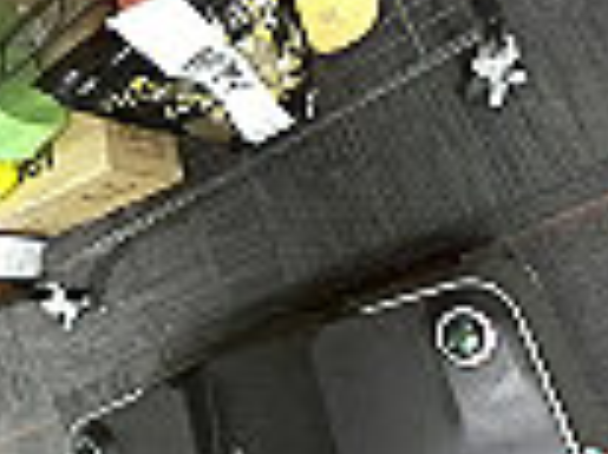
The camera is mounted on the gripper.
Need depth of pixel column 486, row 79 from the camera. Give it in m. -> 0.67 metres.
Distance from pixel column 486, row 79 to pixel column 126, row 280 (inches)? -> 29 inches.
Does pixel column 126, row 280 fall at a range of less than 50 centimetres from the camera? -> No.
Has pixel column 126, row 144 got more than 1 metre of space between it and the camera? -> No.
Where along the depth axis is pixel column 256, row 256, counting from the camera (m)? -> 0.90 metres.
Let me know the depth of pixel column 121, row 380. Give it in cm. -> 101 centimetres.
